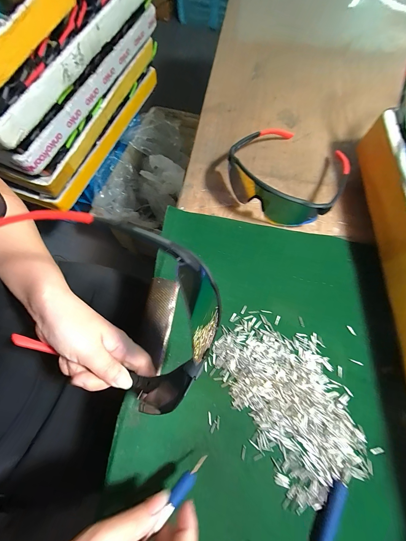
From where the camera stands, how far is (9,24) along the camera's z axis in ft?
1.45

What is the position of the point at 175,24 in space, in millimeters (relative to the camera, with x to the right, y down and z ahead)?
(-169, -1483, 1513)

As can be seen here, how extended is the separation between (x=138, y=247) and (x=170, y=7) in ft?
4.76

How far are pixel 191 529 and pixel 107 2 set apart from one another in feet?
3.11

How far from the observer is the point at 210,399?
24.9cm

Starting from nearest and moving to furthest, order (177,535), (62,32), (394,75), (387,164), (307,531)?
(177,535)
(307,531)
(387,164)
(394,75)
(62,32)

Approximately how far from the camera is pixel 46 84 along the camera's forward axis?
525 millimetres

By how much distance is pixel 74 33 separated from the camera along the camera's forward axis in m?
0.55

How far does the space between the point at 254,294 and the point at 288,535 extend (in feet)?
0.75

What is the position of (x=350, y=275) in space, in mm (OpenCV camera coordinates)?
(187, 8, 311)

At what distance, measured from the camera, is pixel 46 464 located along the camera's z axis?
0.33m

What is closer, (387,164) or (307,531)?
(307,531)

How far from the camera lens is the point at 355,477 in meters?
0.23

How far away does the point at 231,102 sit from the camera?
16.87 inches

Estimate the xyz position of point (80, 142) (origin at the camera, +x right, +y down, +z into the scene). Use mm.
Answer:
(-367, -379, 716)

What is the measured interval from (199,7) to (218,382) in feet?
6.26

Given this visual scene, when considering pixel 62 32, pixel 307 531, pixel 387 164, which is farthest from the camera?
pixel 62 32

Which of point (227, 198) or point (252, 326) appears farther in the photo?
point (227, 198)

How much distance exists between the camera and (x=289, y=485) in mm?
221

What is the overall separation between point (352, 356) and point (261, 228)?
18.9cm

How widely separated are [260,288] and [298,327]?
0.207 ft

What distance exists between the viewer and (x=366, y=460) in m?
0.23

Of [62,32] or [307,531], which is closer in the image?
[307,531]
